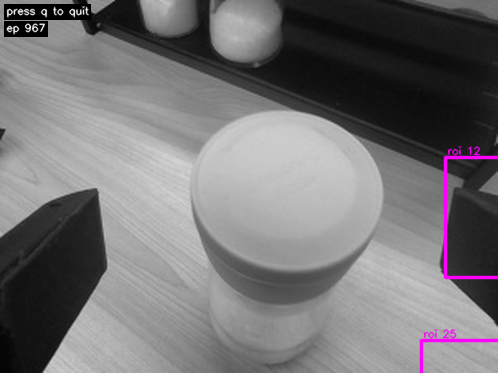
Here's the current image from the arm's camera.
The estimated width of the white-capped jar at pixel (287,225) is 4.9 centimeters.
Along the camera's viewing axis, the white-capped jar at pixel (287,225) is 9.5 centimeters out.
